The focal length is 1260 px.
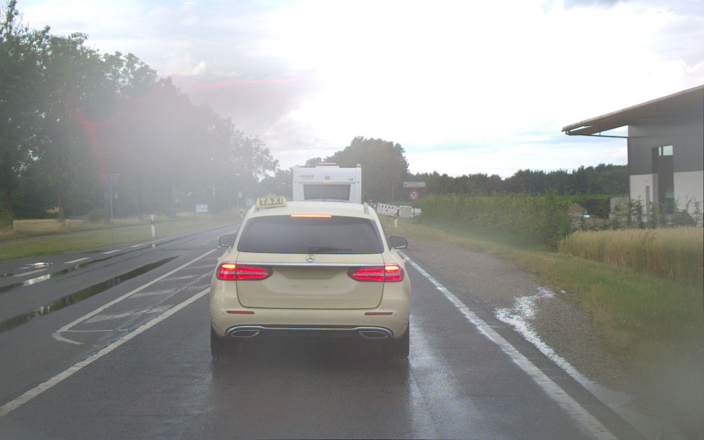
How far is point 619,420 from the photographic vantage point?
28.5ft

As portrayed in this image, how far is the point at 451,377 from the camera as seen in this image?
1061 cm

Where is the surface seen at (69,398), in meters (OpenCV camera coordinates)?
(-2.11, 1.36, 9.46)

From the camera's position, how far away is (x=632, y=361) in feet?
37.0

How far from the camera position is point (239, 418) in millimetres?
8608

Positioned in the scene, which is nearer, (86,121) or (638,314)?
(638,314)

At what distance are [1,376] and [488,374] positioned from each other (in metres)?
4.22

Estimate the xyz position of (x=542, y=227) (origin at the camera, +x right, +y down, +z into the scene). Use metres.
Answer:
(7.25, 0.46, 47.17)

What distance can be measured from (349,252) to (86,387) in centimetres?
246

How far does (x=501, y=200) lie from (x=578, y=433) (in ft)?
177

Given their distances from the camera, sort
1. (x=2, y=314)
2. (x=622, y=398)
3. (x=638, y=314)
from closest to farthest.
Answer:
1. (x=622, y=398)
2. (x=638, y=314)
3. (x=2, y=314)

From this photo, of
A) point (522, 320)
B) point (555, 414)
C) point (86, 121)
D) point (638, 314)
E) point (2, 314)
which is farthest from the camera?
point (86, 121)

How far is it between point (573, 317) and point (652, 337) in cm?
371

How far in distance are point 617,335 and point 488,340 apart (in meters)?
1.37

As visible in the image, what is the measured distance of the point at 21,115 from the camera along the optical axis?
184 feet

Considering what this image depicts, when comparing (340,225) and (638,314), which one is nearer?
(340,225)

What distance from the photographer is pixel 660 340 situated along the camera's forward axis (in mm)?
12160

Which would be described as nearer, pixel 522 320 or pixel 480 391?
pixel 480 391

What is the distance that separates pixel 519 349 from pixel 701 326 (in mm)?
2263

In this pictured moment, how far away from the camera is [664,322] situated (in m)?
14.0

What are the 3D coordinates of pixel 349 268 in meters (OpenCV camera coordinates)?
(0.00, 0.45, 10.65)

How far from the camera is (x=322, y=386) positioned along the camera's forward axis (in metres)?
10.3

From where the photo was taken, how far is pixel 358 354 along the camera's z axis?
10632 millimetres
